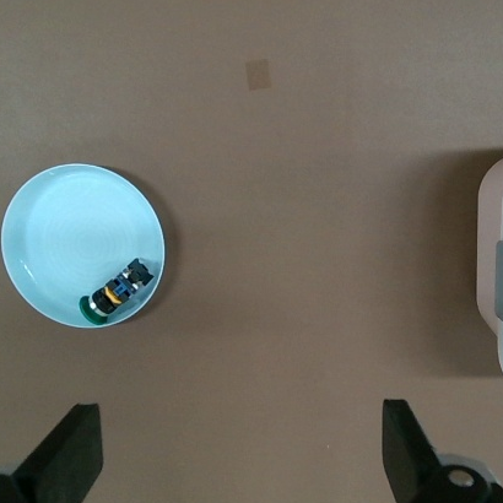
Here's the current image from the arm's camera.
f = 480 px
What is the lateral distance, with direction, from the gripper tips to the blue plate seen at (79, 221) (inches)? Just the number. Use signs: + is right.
-8.4
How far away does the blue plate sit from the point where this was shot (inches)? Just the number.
21.2
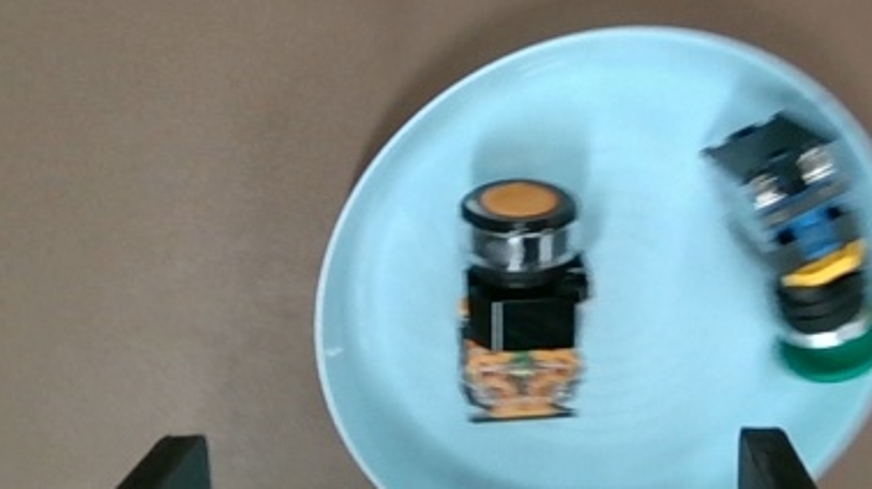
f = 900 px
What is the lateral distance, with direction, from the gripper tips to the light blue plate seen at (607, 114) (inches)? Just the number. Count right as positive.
+1.3
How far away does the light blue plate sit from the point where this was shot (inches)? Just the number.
10.9
